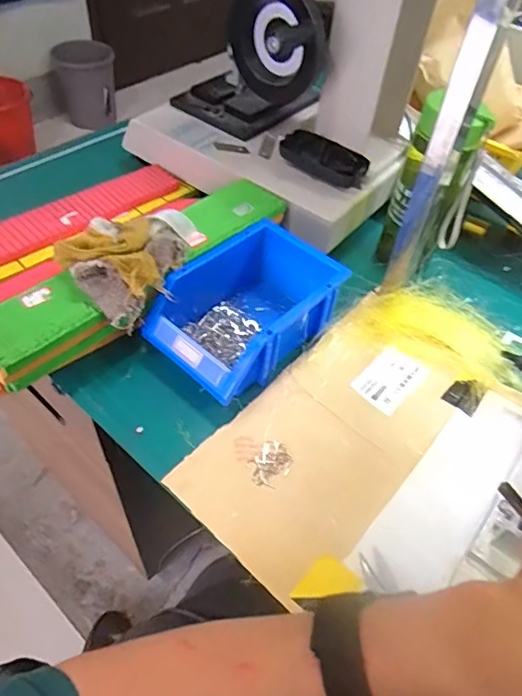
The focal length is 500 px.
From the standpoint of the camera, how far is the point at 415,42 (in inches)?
22.11

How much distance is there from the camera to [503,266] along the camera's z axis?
0.65 metres

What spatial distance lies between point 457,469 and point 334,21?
0.48 metres

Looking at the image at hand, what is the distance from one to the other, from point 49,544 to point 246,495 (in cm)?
87.4

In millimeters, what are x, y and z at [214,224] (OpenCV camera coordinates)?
(-51, -137, 556)

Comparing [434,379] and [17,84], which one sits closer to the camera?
[434,379]

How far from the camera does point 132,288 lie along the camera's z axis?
17.99 inches

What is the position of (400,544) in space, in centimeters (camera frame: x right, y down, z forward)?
(11.4, 16.0, 41.0)

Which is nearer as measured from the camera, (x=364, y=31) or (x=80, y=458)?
(x=364, y=31)

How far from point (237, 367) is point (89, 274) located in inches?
6.20

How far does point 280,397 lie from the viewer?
48.2 centimetres

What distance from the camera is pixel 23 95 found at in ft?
6.87

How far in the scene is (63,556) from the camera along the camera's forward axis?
1.09m

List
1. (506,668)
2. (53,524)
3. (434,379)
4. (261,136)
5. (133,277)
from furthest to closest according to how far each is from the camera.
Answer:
(53,524)
(261,136)
(434,379)
(133,277)
(506,668)

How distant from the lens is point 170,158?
68.8 centimetres

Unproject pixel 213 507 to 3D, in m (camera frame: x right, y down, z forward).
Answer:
(-0.040, 0.133, 0.421)

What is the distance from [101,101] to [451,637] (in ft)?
8.55

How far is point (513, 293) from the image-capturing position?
24.24 inches

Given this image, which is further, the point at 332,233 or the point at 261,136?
the point at 261,136

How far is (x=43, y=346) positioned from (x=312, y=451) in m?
0.25

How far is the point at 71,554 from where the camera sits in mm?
1085

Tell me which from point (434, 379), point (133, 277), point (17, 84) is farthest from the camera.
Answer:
point (17, 84)

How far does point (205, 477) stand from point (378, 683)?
228mm
